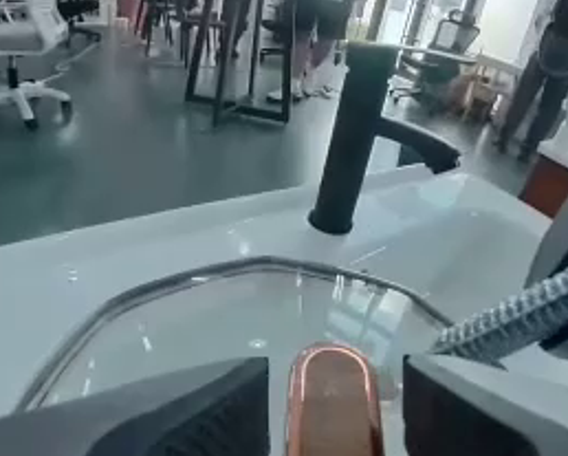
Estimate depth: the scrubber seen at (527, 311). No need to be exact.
0.1m
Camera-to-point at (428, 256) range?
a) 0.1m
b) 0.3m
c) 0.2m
b
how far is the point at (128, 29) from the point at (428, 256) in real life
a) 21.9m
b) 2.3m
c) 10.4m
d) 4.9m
d
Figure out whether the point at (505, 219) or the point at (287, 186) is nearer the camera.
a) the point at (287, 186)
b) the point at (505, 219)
b
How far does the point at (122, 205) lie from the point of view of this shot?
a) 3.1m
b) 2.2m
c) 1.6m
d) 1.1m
d
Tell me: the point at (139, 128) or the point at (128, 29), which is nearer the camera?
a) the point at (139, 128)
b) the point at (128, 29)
a
